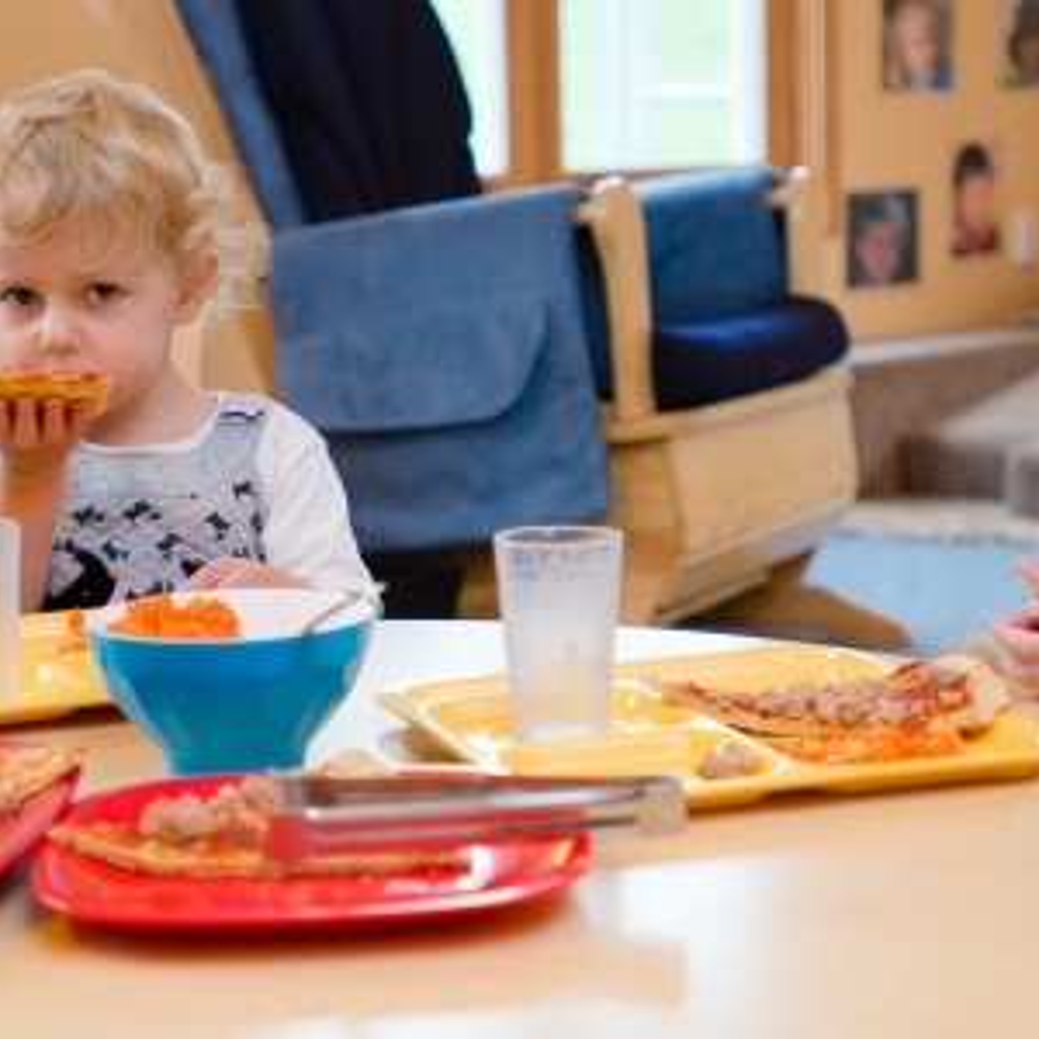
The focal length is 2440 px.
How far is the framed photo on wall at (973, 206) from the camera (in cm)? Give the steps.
Opposite edges: (977, 141), (976, 256)
Real size: about 29.5 cm
Size in the image = sqrt((977 - 976)^2 + (256 - 141)^2) = 115 px
Distance = focal length * real size / size in the image = 2440 * 29.5 / 115 = 625.9 cm
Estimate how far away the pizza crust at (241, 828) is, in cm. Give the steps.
Opposite edges: (76, 852), (461, 852)
Real size: about 14.7 cm
Size in the image = 461 - 76 = 385 px
Distance = focal length * real size / size in the image = 2440 * 14.7 / 385 = 93.2 cm
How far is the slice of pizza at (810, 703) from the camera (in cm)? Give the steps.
Opposite edges: (673, 700), (1011, 693)
Real size: about 15.9 cm
Size in the image = sqrt((1011 - 673)^2 + (700 - 693)^2) = 338 px
Distance = focal length * real size / size in the image = 2440 * 15.9 / 338 = 114.8 cm
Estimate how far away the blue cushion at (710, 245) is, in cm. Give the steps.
Opposite edges: (705, 170), (726, 316)
Real size: about 23.5 cm
Size in the image = sqrt((726 - 705)^2 + (316 - 170)^2) = 148 px
Distance = focal length * real size / size in the image = 2440 * 23.5 / 148 = 387.4 cm
